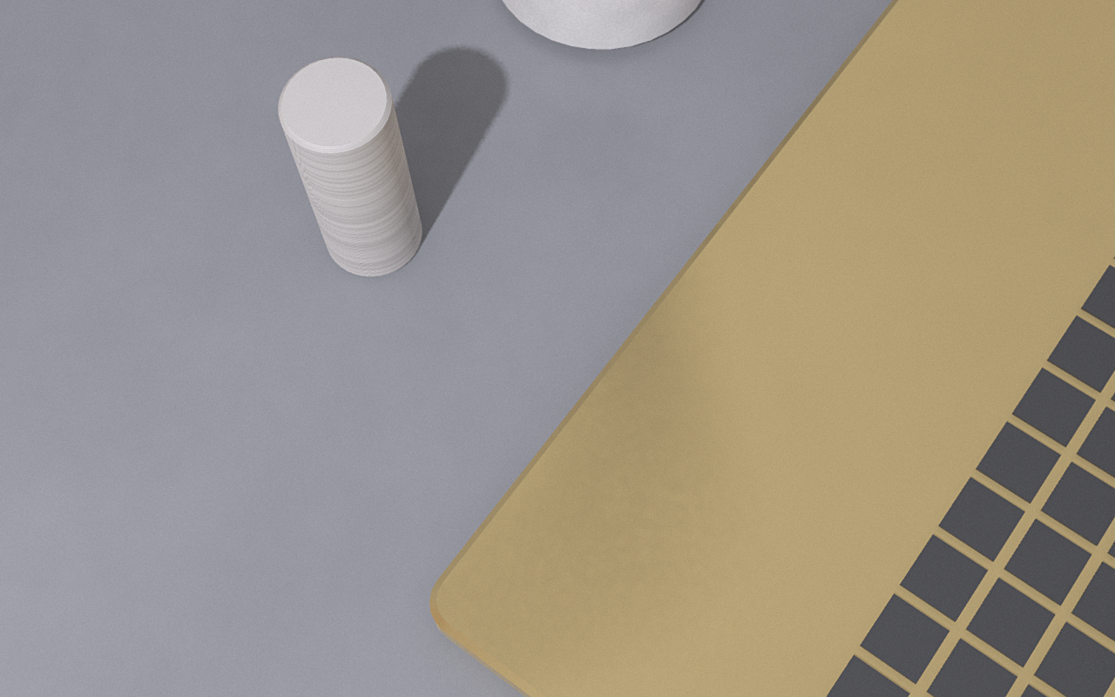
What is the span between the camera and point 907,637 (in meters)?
0.348

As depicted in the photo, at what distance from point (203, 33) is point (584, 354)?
6.41 inches

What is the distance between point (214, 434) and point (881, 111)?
0.695ft

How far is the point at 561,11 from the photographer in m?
0.418

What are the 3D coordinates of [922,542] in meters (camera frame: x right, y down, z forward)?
(0.093, 0.049, 0.358)

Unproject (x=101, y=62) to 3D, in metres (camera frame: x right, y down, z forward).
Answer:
(-0.142, -0.089, 0.438)

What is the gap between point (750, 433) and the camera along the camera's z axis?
0.371 metres

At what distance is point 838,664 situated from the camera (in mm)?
347

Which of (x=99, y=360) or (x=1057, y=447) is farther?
(x=99, y=360)

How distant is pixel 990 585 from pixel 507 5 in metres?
0.224

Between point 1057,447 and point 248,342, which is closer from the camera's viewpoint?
point 1057,447

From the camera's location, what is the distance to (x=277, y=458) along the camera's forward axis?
1.261 feet

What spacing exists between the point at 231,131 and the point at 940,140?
21.1cm

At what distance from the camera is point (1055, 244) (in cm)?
39.2

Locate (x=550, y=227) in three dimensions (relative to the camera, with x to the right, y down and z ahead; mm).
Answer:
(-2, -35, 411)

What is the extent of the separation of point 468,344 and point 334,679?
0.099 metres

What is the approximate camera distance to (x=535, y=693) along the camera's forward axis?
34.6cm

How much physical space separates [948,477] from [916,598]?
3.4 cm

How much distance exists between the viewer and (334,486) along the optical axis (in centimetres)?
38.1

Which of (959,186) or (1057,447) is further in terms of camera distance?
(959,186)

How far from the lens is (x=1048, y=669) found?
0.344 meters
